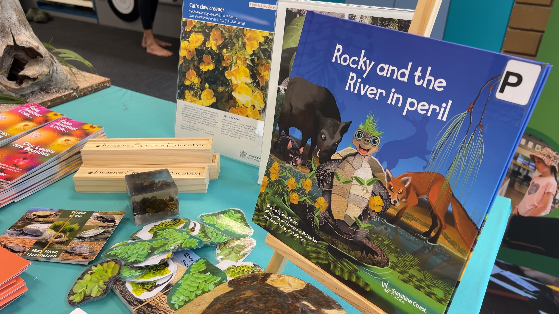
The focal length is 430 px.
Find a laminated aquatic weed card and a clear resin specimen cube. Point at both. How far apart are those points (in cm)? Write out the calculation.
Laminated aquatic weed card: pixel (135, 250), depth ≈ 50.9 cm
Clear resin specimen cube: pixel (152, 196), depth ≈ 56.6 cm
Offset in the image plane ≈ 5.9 cm
Depth offset = 56.6 − 50.9 = 5.7 cm
Distance = √(offset in the image plane² + depth offset²) = √(5.9² + 5.7²) = 8.2 cm
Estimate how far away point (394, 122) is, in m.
0.354
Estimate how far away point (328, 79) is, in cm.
38.7
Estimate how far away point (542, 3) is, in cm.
83.7
